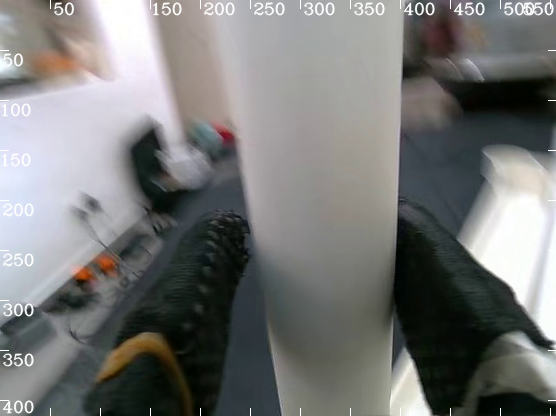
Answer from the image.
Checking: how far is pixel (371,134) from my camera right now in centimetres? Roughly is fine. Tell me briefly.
Maybe 7 centimetres.
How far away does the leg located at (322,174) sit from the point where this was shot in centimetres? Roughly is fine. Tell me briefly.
Roughly 7 centimetres.
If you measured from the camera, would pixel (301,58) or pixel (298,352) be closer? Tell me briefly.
Pixel (301,58) is closer.
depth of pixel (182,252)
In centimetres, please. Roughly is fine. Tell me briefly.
That's 8 centimetres.
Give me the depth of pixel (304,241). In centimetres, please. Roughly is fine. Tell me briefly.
Roughly 7 centimetres.
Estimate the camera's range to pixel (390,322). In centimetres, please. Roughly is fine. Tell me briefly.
Depth: 9 centimetres.
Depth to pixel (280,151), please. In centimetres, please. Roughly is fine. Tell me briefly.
Around 7 centimetres.
